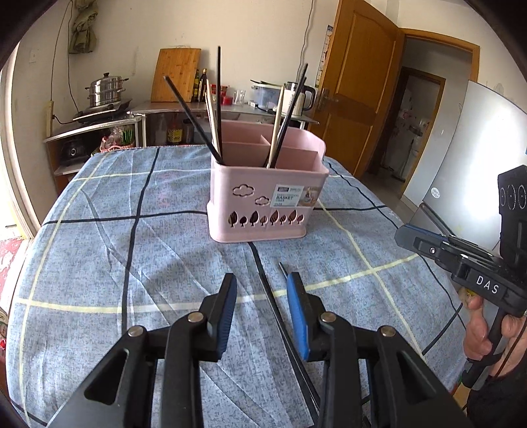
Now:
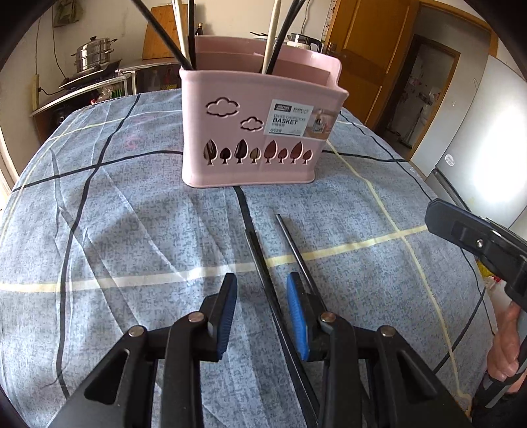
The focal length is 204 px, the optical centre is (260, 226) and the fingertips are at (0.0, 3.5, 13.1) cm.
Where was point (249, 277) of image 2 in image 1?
[263, 303]
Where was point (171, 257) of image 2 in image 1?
[210, 291]
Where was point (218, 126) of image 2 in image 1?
[239, 202]
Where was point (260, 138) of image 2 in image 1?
[267, 210]
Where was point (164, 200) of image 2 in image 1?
[201, 252]
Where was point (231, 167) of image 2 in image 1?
[246, 228]
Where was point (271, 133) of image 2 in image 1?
[275, 206]
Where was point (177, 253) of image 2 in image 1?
[214, 288]
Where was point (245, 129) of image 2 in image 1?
[257, 204]
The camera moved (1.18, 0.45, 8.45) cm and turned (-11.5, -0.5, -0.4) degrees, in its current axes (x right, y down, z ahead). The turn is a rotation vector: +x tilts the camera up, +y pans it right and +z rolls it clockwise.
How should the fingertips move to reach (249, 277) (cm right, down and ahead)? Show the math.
In image 1: (263, 303)
Lens distortion: too large to triangulate
Depth ≈ 13.9 cm
Right of the camera = (x - centre x) · depth / focal length = (249 - 260) · 13.9 / 204 = -0.7 cm
Down from the camera = (y - centre y) · depth / focal length = (277 - 226) · 13.9 / 204 = 3.5 cm
From the fingertips = (right, down, depth) - fingertips = (-0.7, 3.5, 13.9) - (0.0, 3.5, 13.1) = (-0.7, 0.0, 0.8) cm
Would closing now pinch that exact spot? maybe
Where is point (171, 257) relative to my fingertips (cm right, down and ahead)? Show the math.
In image 1: (210, 291)
Lens distortion: too large to triangulate
Depth ≈ 13.5 cm
Right of the camera ≈ -6.4 cm
Down from the camera ≈ 2.2 cm
From the fingertips = (right, down, depth) - fingertips = (-6.4, 2.2, 13.5) - (0.0, 3.5, 13.1) = (-6.4, -1.3, 0.4) cm
Would closing now pinch that exact spot? no
